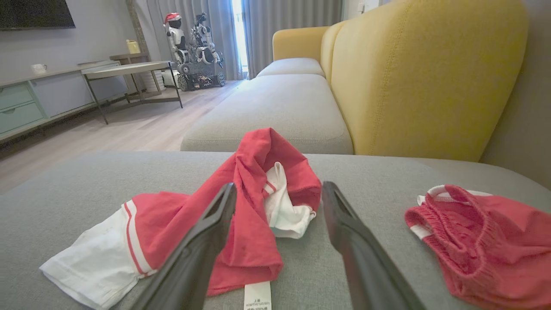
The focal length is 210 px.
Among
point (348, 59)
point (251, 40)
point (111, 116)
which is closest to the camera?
point (348, 59)

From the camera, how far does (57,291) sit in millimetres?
224

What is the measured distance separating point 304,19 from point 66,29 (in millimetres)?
3007

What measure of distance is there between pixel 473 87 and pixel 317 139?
0.374 meters

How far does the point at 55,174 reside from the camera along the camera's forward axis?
46.8 centimetres

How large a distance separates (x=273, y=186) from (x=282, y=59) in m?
2.863

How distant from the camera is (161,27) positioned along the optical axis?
133.92 inches

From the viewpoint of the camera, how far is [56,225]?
308 millimetres

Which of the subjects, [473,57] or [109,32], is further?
[109,32]

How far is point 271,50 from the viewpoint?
348.2 centimetres

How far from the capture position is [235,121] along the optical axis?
0.727 metres

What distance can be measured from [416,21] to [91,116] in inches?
119.63

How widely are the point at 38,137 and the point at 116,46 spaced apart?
167.4cm

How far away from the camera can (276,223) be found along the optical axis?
243 millimetres

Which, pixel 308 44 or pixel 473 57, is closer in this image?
pixel 473 57

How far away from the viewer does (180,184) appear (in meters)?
0.374

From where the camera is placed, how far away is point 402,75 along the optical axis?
1.527 feet

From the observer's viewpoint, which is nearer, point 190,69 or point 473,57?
point 473,57

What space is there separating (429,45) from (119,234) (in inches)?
25.26

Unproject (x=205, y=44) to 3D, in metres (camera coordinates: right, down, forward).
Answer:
(-1.056, -1.914, 3.154)

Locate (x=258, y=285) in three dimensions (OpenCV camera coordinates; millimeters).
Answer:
(-17, 115, 213)

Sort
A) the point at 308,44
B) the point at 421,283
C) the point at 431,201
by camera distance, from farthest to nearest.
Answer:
the point at 308,44, the point at 431,201, the point at 421,283

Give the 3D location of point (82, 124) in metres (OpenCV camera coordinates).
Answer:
(-1.988, -0.487, 2.108)
